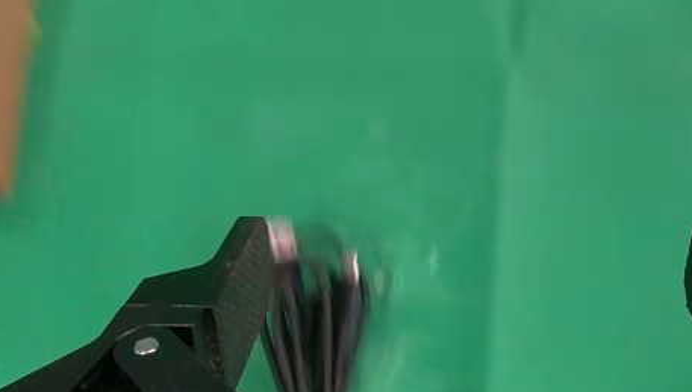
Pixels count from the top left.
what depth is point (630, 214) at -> About 30.4 cm
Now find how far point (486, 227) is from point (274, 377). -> About 12.3 cm
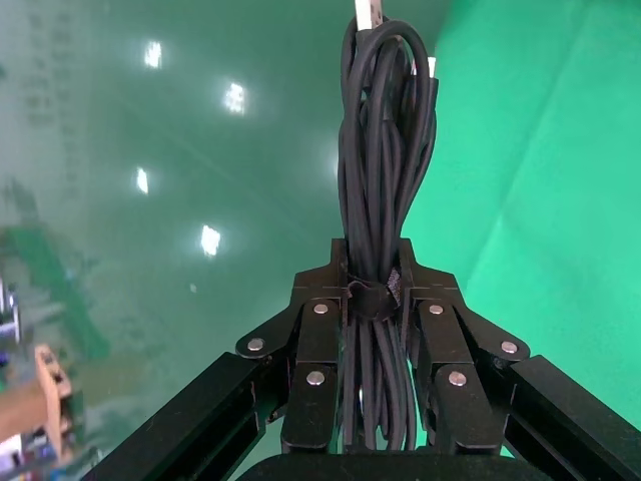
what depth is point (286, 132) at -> About 51.5 cm
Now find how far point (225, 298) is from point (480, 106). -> About 46.3 cm
